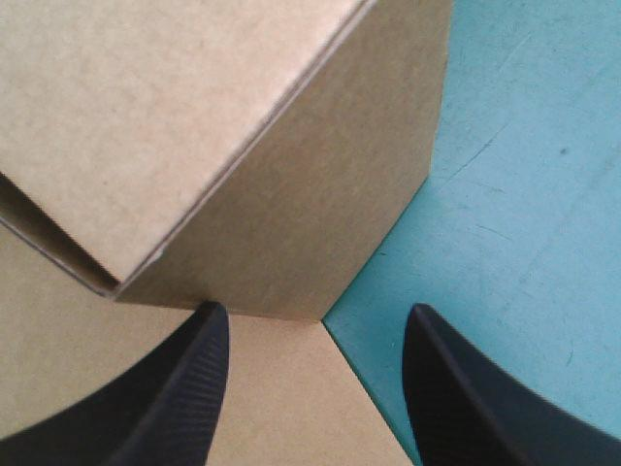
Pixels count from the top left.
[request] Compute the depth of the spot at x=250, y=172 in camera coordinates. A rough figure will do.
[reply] 93 mm
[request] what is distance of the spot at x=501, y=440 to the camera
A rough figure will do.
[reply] 66 mm
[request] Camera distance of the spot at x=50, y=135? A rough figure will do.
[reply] 94 mm
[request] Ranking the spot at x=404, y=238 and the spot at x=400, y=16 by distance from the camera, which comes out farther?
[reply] the spot at x=404, y=238
